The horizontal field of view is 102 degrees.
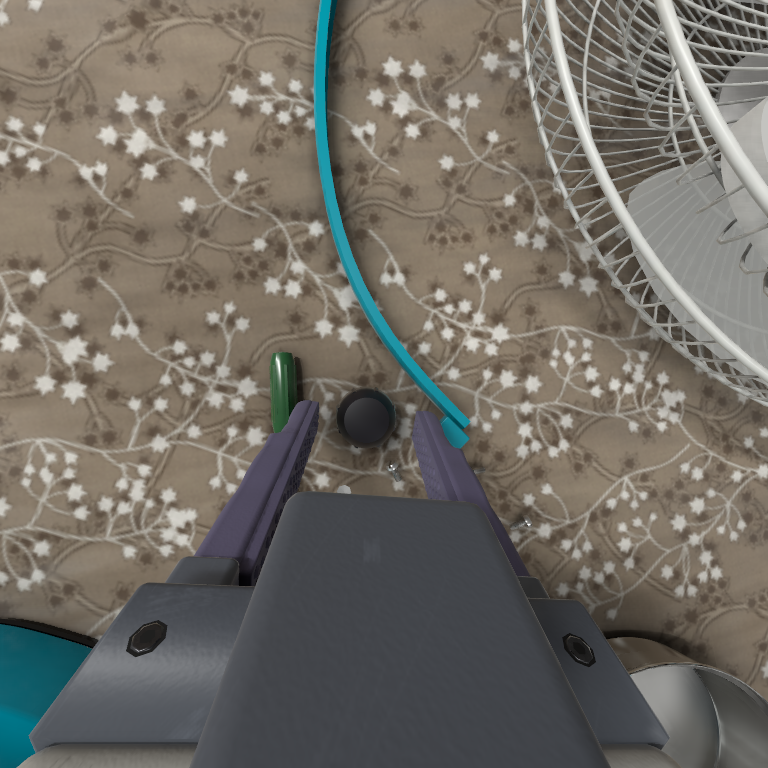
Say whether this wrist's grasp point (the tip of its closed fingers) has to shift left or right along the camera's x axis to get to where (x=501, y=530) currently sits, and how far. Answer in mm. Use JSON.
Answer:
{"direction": "right", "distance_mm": 43}

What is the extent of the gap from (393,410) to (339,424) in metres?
0.030

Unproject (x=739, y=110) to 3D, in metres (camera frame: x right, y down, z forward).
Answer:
(0.235, -0.181, 0.206)

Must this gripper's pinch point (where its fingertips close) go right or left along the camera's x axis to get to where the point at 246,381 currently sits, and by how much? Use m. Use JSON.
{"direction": "left", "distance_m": 0.072}

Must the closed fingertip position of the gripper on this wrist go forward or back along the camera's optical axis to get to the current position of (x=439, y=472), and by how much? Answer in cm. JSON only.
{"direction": "back", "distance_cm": 5.4}

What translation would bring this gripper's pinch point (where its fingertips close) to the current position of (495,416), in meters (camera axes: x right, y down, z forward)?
(0.079, 0.001, 0.028)

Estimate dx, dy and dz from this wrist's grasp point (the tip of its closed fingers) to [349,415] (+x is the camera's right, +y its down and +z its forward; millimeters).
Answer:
(-9, -3, -3)

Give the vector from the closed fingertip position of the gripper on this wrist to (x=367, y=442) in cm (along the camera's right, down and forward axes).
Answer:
(0.0, 1.2, -0.2)

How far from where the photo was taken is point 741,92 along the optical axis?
0.676ft

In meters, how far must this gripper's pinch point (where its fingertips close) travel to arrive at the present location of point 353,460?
0.035

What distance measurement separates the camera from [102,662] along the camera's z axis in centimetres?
4.2

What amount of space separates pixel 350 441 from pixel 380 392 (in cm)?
3.2

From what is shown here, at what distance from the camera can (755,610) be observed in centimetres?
20.8

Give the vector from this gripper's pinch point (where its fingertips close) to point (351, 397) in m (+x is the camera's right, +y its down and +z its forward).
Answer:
(-0.008, -0.012, 0.001)

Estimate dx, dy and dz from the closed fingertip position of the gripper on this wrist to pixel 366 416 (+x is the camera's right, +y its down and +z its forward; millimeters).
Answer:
(0, -2, -2)

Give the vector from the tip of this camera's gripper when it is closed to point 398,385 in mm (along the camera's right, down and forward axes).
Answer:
(18, -18, 23)

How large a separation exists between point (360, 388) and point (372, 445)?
0.034 metres

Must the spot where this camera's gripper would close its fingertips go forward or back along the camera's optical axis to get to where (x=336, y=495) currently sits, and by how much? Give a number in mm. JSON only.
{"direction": "back", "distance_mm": 120}

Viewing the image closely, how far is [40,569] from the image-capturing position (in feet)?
0.568

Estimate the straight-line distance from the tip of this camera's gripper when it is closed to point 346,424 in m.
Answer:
0.011
